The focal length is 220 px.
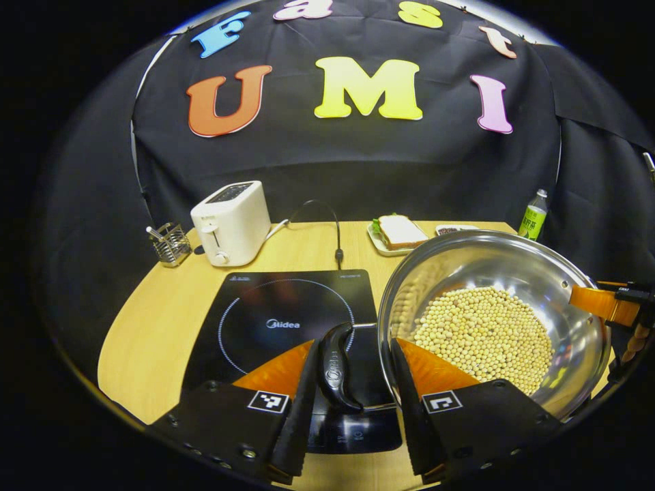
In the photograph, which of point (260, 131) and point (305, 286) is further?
point (260, 131)

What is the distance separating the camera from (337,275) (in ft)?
1.302

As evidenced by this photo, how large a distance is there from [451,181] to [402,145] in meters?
0.231

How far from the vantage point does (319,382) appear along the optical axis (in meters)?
0.097

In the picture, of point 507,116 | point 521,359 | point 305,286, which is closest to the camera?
point 521,359

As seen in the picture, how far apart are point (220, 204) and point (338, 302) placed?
1.083 ft

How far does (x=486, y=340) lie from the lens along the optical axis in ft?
0.497

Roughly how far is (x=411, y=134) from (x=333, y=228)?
1.422 feet

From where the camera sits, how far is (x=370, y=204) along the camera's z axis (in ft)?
2.405

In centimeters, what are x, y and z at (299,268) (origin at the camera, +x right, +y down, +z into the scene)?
(-6.2, 5.7, 48.1)

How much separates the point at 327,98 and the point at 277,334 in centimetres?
72.2

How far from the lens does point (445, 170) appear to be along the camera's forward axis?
0.629 metres

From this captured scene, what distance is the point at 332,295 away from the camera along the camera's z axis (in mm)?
345

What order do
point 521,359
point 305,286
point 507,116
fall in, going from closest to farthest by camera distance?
1. point 521,359
2. point 305,286
3. point 507,116

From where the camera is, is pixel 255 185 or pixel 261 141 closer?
pixel 255 185

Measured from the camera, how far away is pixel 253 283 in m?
0.377

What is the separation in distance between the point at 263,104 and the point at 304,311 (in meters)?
0.700

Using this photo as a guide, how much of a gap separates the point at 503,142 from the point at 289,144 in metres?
0.780

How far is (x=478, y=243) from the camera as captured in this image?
0.203 meters

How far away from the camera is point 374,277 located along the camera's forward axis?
0.433m

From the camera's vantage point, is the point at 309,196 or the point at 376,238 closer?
the point at 376,238

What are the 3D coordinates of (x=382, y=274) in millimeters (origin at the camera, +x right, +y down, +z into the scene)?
(114, 69, 441)

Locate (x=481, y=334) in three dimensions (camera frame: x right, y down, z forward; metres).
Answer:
(0.148, 0.102, 0.159)
